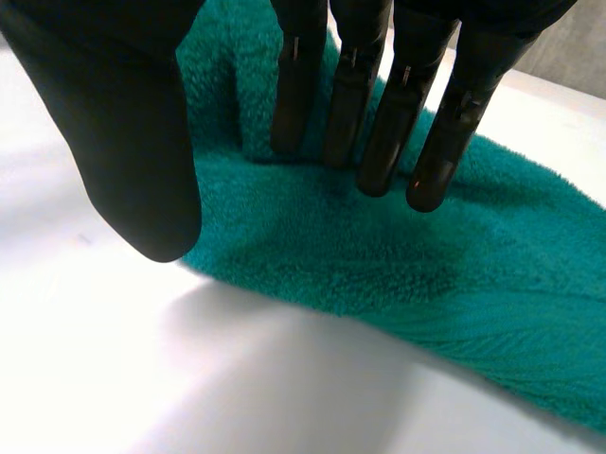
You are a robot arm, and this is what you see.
Prompt: Is the separation between the point at (575, 137) and the camera under 40 inches? Reply YES or NO.
Response: YES.

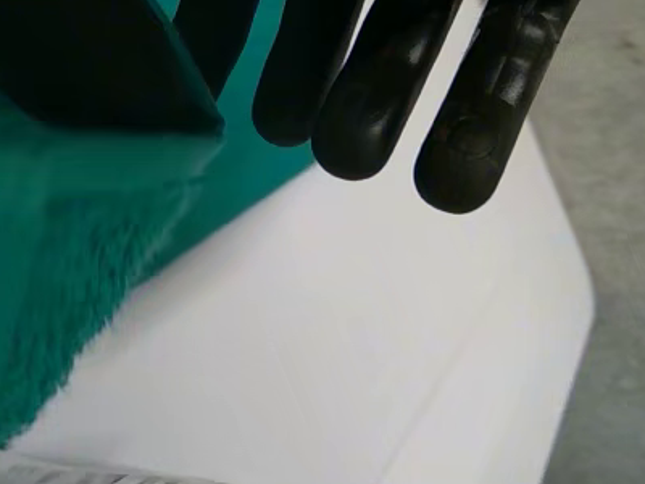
Prompt: Is the separation between the point at (247, 315) and the camera under 4 inches? Reply YES or NO.
Response: NO.

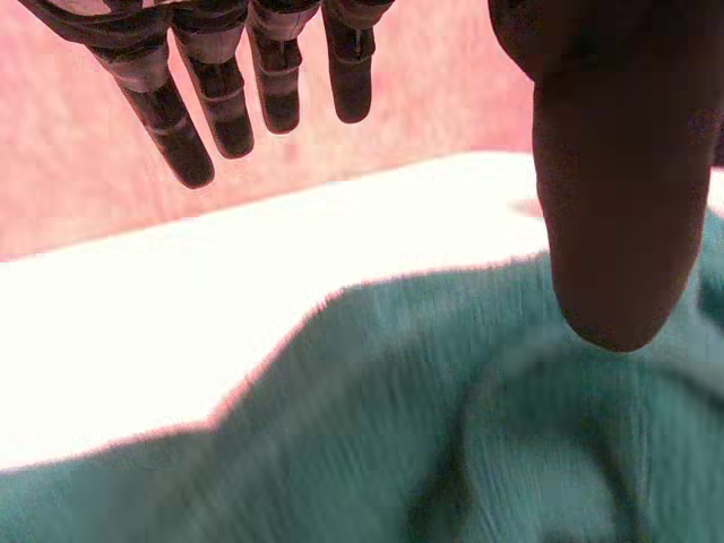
Prompt: Is the separation between the point at (235, 172) and the camera under 20 inches? Reply YES or NO.
Response: NO.

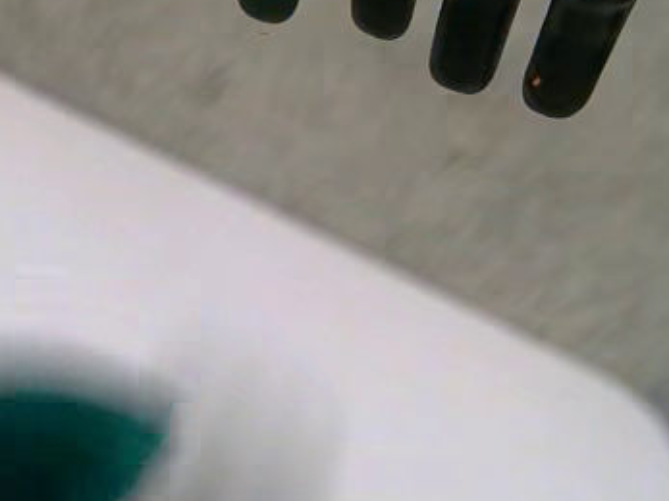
Prompt: Is the separation between the point at (334, 157) and the camera under 35 inches? Reply YES or NO.
Response: YES.

